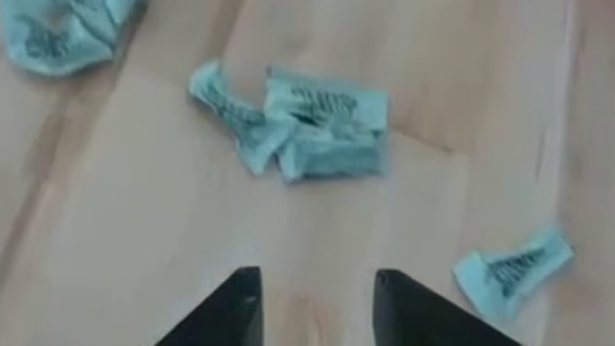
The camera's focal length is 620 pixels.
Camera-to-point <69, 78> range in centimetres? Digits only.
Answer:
27.8
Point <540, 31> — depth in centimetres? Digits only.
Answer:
35.0
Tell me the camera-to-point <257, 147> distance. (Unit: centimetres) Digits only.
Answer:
27.9
